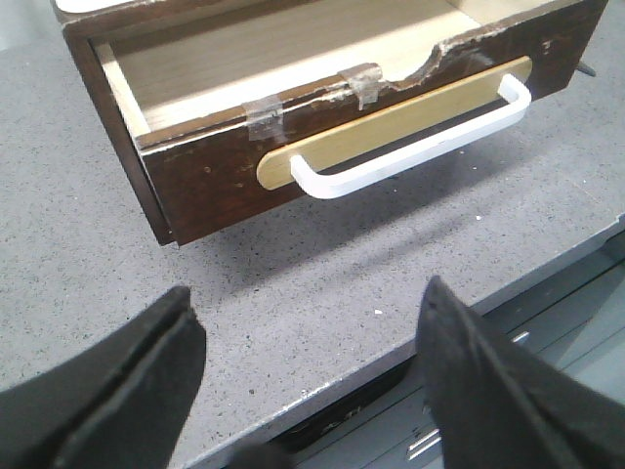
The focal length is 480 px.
distance the surface at (470, 425) to the surface at (347, 394) = 295 mm
distance the surface at (403, 26) to the surface at (202, 299) = 289 mm
distance the surface at (404, 30) to the surface at (157, 294) = 307 mm
how much farther the surface at (202, 299) is than the surface at (470, 425) = 304 mm
camera range to the surface at (263, 103) = 246 mm
depth of the surface at (157, 294) = 399 mm
the surface at (404, 30) depth value = 416 mm
distance from camera to the surface at (403, 26) = 419 mm
